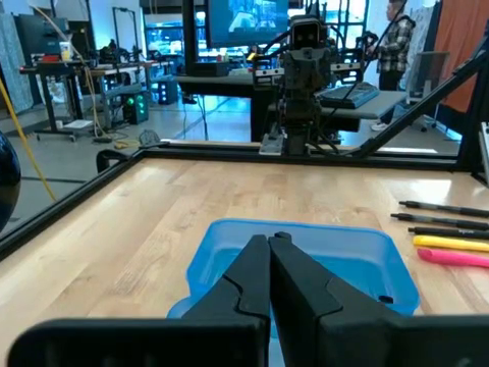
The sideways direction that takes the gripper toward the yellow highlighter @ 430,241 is right.
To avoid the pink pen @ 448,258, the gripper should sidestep left.
